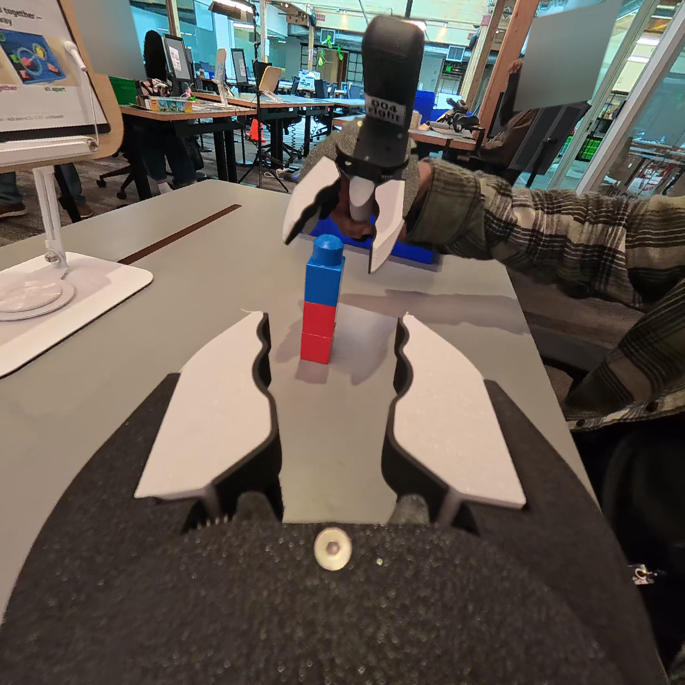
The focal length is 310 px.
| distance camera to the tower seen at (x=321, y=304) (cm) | 28.5 |
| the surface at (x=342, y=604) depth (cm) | 4.4 |
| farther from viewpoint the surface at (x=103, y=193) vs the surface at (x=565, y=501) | surface at (x=103, y=193) |
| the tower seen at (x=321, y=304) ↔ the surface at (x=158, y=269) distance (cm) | 29.6 |
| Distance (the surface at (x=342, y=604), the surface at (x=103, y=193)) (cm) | 356.9 |
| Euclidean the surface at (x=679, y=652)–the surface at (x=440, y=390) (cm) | 32.7 |
